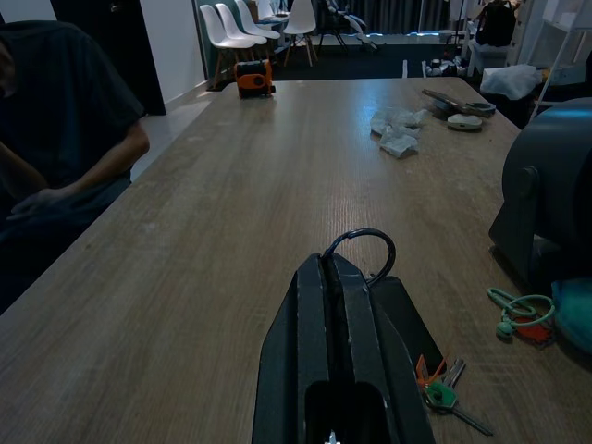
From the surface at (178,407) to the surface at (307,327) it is 23.5 cm.
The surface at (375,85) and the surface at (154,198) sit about 66.0 cm from each other.
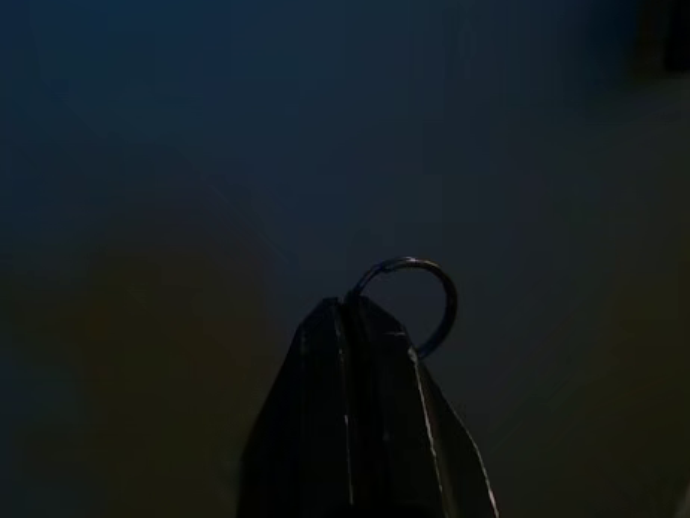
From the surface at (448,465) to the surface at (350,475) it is 1.2 cm.
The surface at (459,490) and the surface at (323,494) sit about 1.6 cm from each other.
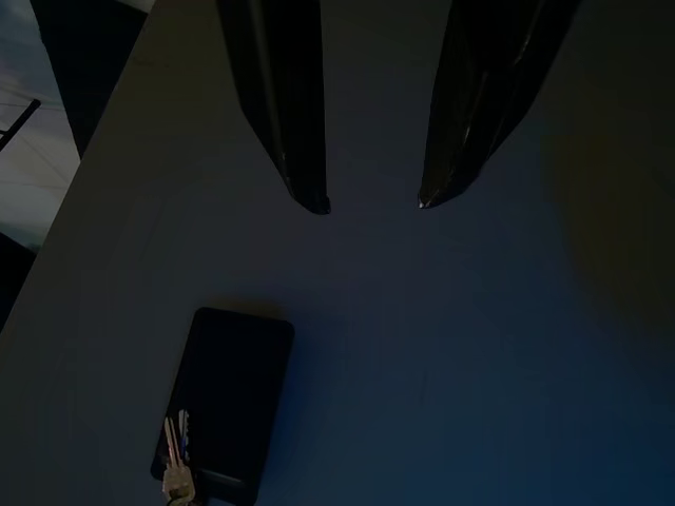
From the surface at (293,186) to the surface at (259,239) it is 19.7 cm.
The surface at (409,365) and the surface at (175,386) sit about 13.0 cm from each other.
